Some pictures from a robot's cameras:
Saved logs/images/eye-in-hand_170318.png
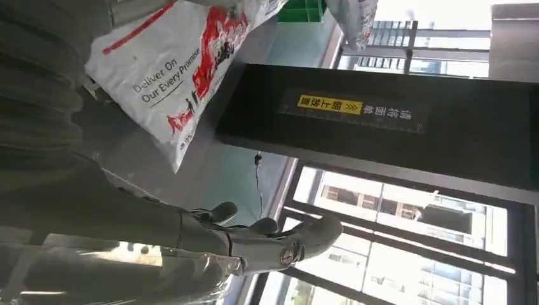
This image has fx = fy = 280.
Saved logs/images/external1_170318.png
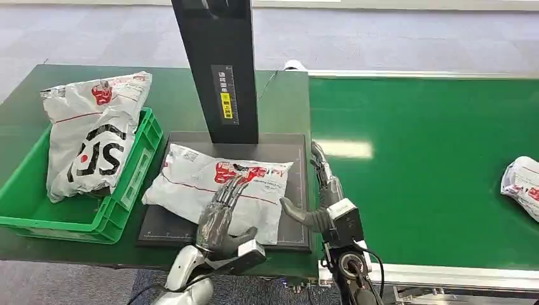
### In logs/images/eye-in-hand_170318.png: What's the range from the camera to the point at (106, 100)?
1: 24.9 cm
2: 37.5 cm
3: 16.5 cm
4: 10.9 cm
1

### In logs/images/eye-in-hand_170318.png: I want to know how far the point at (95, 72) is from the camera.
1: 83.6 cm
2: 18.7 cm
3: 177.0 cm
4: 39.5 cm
2

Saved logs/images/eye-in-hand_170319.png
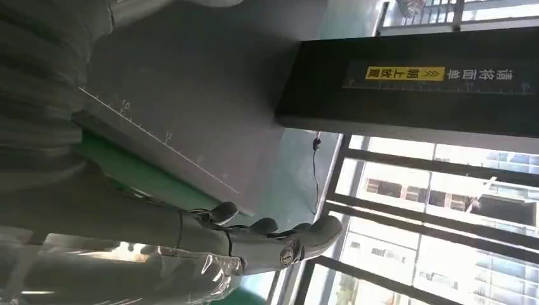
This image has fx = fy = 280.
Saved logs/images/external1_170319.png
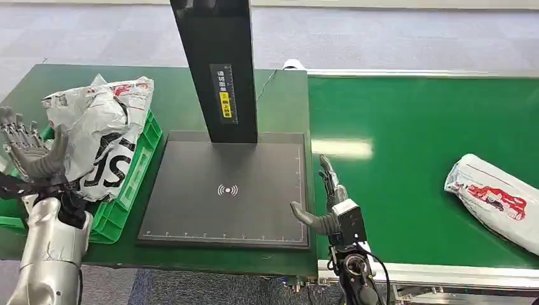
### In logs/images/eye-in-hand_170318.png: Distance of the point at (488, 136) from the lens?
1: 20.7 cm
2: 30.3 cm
2

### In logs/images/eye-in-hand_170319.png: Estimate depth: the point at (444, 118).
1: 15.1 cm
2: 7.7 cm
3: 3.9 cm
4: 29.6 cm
4

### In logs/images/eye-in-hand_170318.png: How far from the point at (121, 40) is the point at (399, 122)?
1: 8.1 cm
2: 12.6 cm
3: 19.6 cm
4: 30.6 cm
4

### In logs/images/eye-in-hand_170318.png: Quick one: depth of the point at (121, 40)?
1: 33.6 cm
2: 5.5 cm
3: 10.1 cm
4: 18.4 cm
4

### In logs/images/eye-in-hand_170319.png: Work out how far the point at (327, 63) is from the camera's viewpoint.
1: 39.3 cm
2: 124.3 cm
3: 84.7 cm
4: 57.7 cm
1

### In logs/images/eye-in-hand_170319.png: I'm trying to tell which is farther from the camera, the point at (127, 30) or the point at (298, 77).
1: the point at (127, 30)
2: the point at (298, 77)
2

